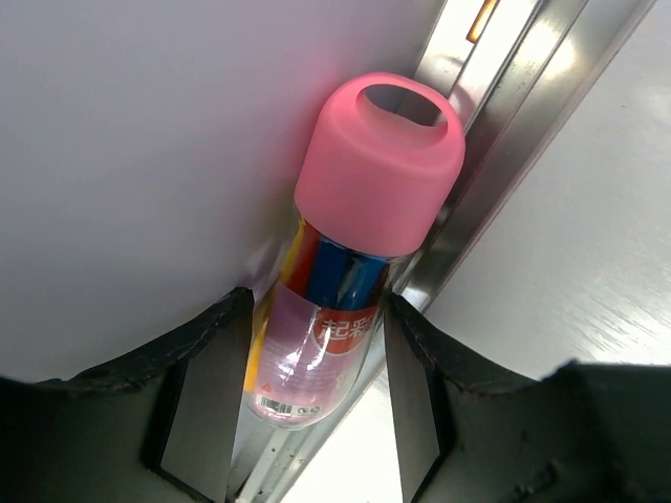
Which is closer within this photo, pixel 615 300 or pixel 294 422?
pixel 615 300

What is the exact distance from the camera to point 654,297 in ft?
0.336

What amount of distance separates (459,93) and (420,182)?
28mm

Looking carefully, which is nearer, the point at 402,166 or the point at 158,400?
the point at 158,400

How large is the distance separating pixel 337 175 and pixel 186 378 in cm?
6.3

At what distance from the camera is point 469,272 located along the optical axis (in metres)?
0.123

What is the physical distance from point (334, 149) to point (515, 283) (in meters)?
0.064

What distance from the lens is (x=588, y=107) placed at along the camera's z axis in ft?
0.301

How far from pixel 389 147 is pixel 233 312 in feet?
0.212

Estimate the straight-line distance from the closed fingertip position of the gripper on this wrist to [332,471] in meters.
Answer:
0.110

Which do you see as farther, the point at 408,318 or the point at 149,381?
the point at 408,318

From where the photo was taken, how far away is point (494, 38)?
0.101 m

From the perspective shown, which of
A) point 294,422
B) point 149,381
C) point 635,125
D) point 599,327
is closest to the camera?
point 149,381

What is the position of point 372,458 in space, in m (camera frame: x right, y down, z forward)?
(0.017, 0.093, 0.187)

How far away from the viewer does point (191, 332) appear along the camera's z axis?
10.0cm

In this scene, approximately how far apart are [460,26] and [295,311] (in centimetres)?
9.5

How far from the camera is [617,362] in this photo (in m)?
0.114

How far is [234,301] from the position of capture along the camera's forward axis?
128mm

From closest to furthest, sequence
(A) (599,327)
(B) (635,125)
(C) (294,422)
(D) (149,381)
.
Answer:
(D) (149,381), (B) (635,125), (A) (599,327), (C) (294,422)

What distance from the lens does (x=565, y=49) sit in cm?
9.2

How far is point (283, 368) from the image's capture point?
0.145 metres

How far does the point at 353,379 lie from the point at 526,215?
0.290ft

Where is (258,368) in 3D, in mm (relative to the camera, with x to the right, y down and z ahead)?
(-28, 41, 150)

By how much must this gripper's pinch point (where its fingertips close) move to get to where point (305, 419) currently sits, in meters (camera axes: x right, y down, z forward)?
(-0.005, 0.045, 0.003)

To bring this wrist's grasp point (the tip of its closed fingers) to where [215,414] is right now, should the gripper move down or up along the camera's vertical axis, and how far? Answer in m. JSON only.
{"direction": "down", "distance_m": 0.024}

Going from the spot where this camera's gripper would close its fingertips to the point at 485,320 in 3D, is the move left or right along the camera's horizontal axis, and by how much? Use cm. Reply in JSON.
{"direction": "right", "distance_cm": 5.3}

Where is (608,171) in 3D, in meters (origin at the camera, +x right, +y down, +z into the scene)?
(0.064, -0.020, 0.095)
